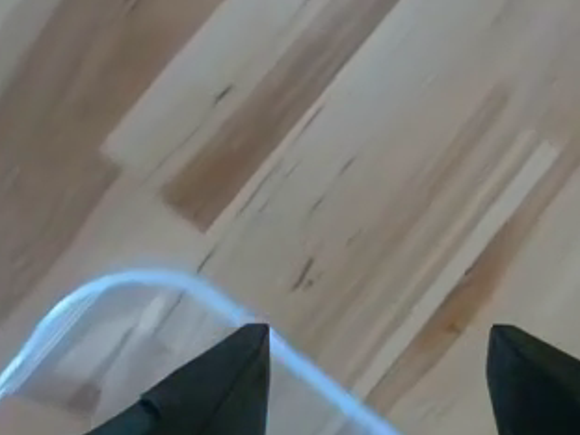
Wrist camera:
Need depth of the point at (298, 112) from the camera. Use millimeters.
213 mm.
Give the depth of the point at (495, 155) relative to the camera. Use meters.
0.230 m.
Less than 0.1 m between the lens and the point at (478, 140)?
No.
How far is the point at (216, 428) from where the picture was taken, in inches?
2.8 in.
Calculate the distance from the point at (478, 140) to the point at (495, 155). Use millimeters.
9 mm.
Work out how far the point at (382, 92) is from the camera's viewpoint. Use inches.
8.6 in.
